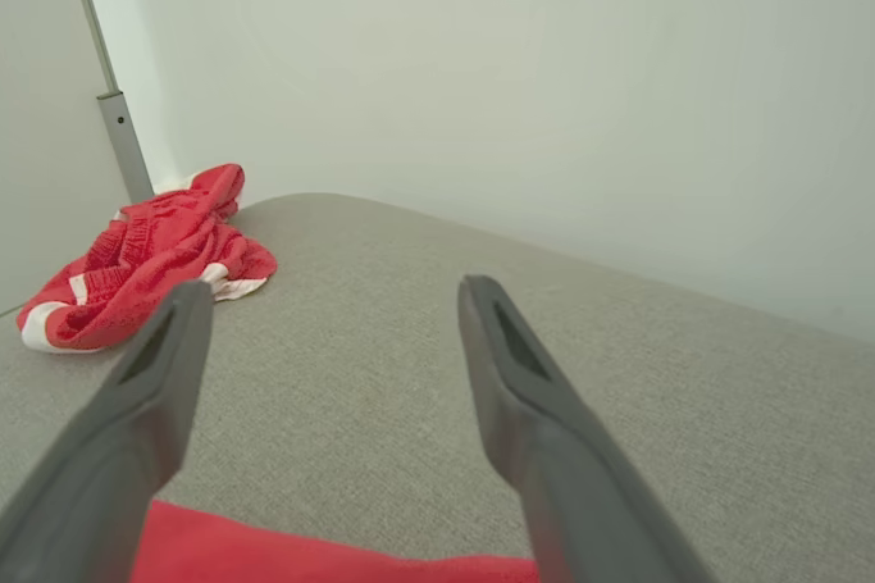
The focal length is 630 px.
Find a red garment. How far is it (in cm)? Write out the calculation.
Position in the image: (167, 244)
Endpoints: (22, 309), (234, 229)
Size in pixels = √((234 - 22)² + (309 - 229)²) = 227 px
Actual size ≈ 16.1 cm
Distance from the camera = focal length · actual size / size in pixels = 630 · 16.1 / 227 = 44.7 cm
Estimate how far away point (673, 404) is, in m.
0.29
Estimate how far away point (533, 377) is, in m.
0.09
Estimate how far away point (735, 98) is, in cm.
46.5
